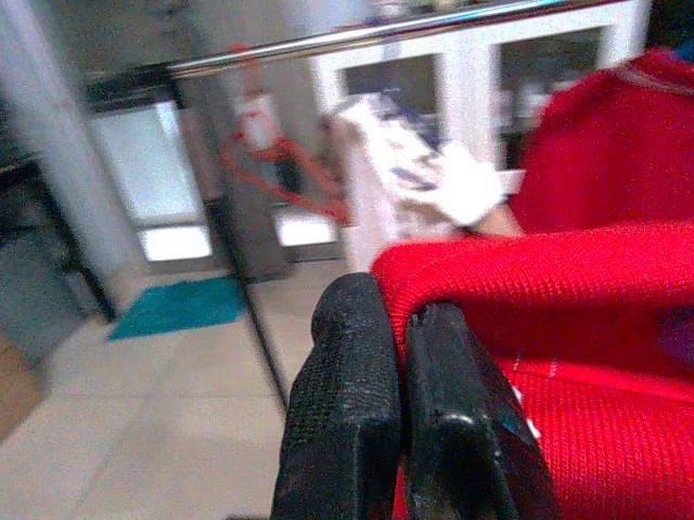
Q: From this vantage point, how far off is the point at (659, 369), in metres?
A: 0.101
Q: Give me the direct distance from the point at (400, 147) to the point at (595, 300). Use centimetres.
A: 47.0
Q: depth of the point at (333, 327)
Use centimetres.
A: 7.1
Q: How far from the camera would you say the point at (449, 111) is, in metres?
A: 1.005
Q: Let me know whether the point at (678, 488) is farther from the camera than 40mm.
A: yes
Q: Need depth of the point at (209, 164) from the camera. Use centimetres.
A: 53.4
